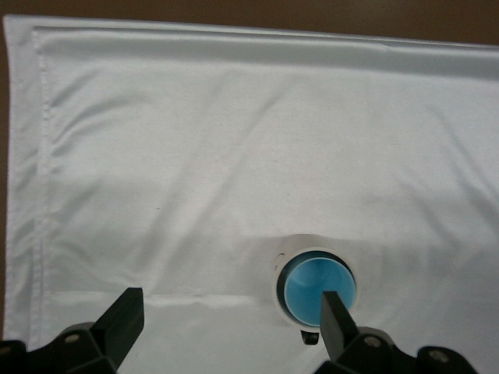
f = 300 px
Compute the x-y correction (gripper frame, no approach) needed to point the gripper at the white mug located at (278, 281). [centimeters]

3.9 cm to the right; 5.0 cm down.

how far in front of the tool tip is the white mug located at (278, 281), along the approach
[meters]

0.156 m.

